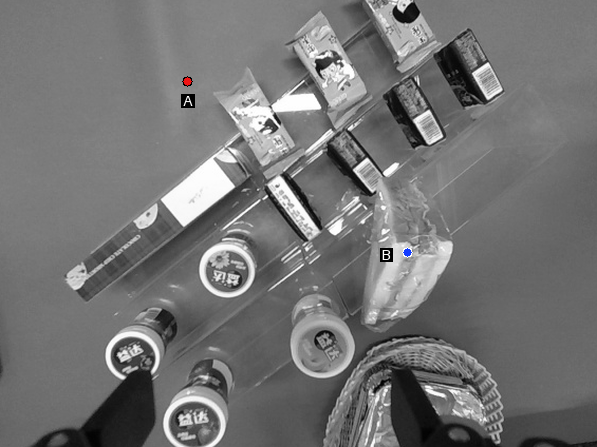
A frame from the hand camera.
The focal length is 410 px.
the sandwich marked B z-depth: 12.5 inches
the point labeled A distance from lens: 21.2 inches
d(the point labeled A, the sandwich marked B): 15.1 inches
